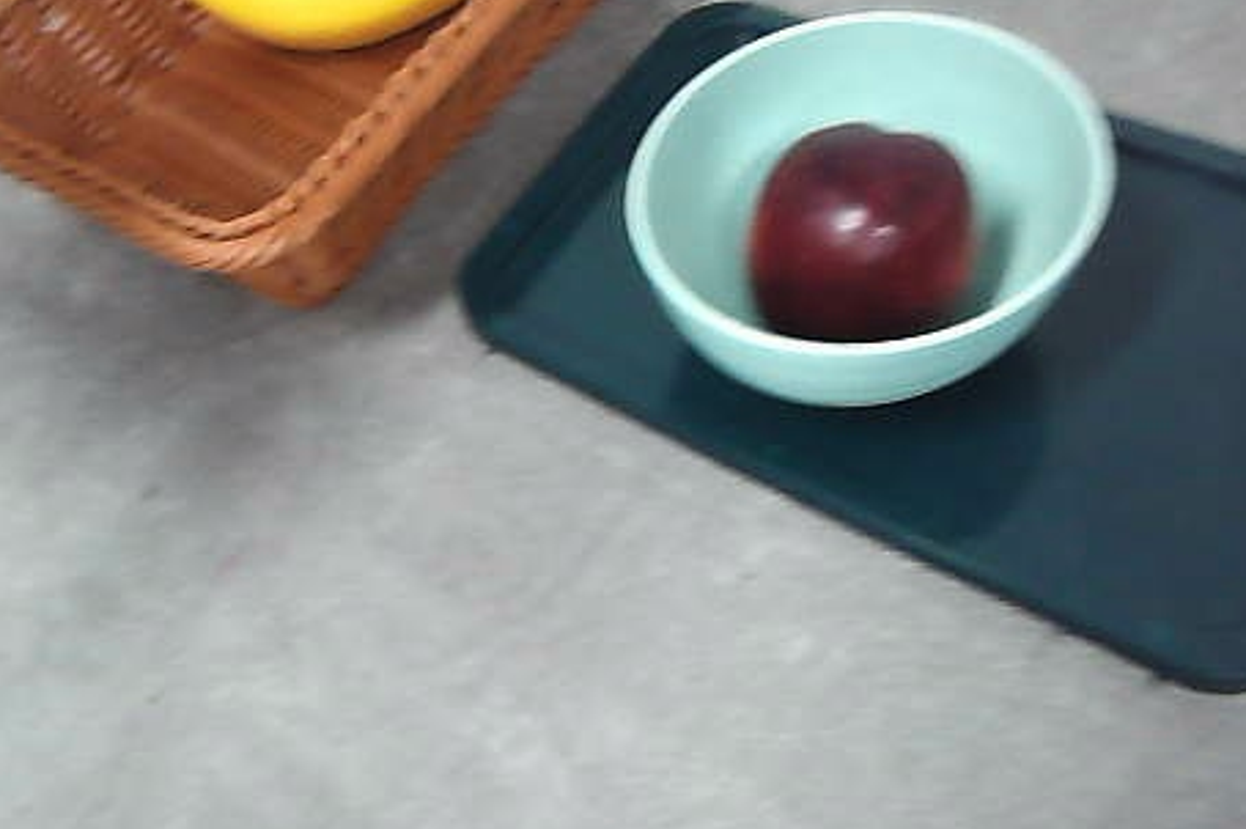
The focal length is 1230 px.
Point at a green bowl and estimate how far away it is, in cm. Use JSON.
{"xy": [709, 193], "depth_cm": 37.0}
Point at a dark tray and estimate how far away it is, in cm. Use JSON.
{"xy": [1088, 517], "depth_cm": 33.0}
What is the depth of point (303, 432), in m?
0.41
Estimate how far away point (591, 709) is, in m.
0.34
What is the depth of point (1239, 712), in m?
0.30
